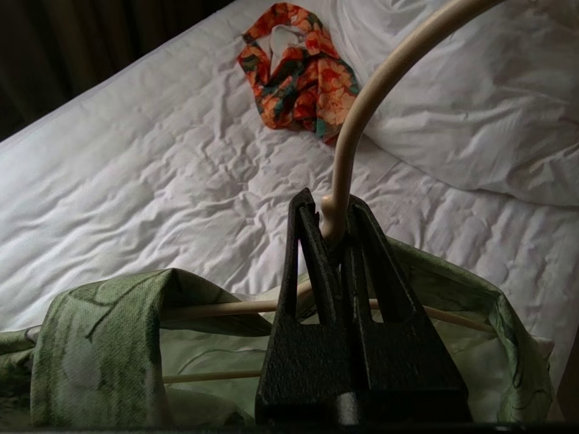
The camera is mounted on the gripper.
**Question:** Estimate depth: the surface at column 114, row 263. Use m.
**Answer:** 0.709 metres.

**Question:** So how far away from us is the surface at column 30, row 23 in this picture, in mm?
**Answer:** 1436 millimetres.

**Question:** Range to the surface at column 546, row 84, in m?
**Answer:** 0.754 metres.

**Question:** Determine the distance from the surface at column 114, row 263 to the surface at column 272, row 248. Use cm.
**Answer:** 28.8 centimetres.

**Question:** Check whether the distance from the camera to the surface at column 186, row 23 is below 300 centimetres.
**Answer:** Yes.

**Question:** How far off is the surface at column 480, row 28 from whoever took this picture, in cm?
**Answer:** 72.9 centimetres.

